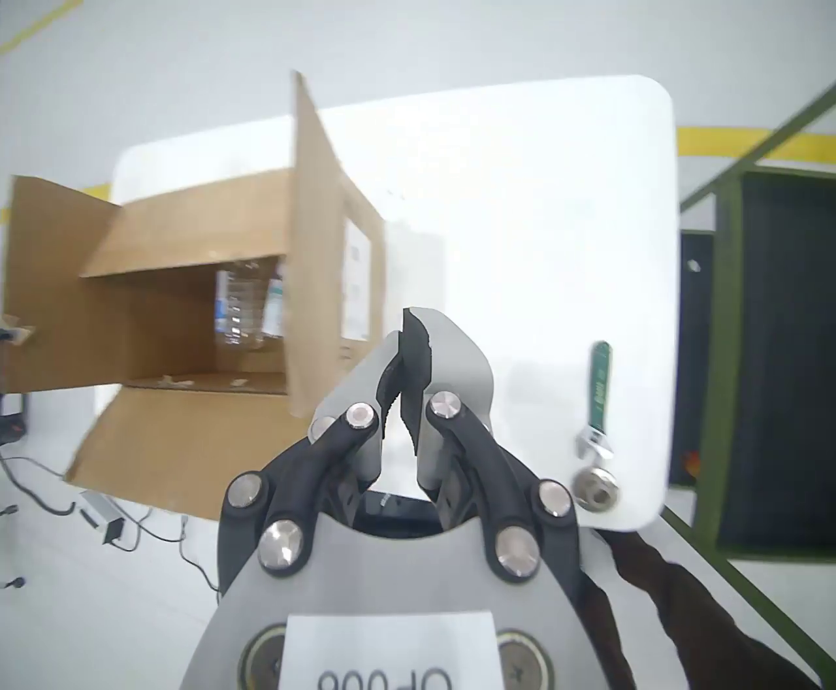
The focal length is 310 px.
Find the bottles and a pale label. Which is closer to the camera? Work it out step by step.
Bottles: at (243, 301), depth ≈ 45.8 cm
Pale label: at (354, 286), depth ≈ 34.4 cm
Compare the depths: 34.4 < 45.8
Closer: pale label
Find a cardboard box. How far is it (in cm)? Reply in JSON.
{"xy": [196, 223], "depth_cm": 32.4}
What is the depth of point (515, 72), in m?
1.034
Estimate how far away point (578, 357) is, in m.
0.396
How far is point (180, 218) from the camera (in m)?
0.335
